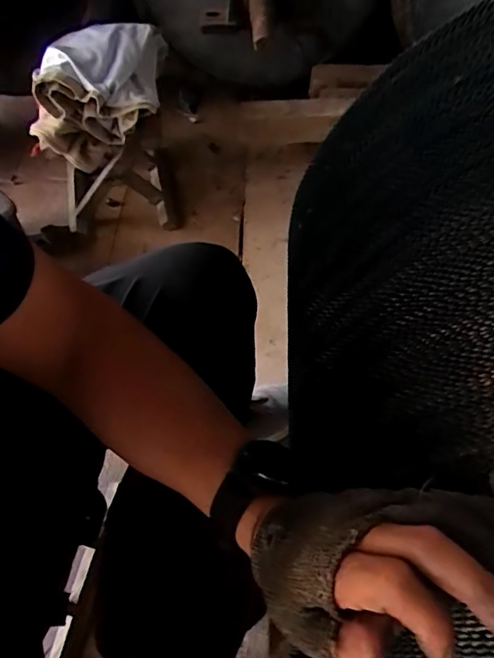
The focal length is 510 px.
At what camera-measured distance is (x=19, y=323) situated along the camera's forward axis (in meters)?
0.357

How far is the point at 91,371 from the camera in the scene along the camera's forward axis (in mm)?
376

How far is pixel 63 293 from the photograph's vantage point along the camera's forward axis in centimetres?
38.3

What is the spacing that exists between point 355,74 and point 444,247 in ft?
3.718

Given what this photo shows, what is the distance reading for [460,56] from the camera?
0.434m

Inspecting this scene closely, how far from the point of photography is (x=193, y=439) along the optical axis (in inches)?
14.06

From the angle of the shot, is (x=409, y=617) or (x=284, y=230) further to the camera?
(x=284, y=230)

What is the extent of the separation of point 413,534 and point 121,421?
21.9 cm

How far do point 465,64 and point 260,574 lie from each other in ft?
1.400

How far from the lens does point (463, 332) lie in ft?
1.082

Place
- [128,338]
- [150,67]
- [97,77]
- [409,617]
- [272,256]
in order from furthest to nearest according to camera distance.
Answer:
[272,256] → [150,67] → [97,77] → [128,338] → [409,617]

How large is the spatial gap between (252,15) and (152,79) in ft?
0.868

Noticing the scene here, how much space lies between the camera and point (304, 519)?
11.99 inches

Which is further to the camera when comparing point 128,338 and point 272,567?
point 128,338

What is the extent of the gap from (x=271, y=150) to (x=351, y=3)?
385 millimetres

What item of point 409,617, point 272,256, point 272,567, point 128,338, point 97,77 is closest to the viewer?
point 409,617

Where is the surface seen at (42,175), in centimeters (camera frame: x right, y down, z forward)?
(-53.5, -40.2, 134.5)

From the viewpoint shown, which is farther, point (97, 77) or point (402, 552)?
point (97, 77)

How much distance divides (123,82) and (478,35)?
27.06 inches

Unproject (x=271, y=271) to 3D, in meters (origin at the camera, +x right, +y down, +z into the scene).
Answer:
(0.056, -0.132, 1.174)

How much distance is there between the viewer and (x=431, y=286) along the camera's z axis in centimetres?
36.3

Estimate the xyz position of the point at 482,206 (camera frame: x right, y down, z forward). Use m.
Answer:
(0.163, -0.085, 0.356)

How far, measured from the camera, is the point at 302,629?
10.83 inches
